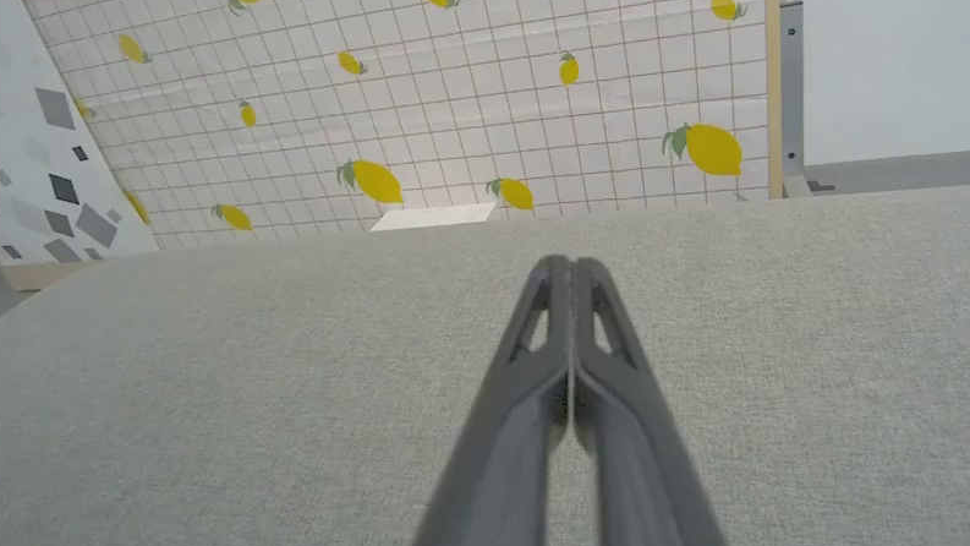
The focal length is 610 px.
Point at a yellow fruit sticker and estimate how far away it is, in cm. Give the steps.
Pixel: (714, 148)
Opposite edges: (673, 131), (740, 163)
Size in the image = √((740 − 673)² + (163 − 131)²) = 74 px
Actual size ≈ 11.3 cm
Distance from the camera = focal length × actual size / size in the image = 610 × 11.3 / 74 = 93.1 cm
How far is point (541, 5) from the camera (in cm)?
87.6
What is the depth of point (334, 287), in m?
0.436
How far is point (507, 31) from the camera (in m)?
0.904
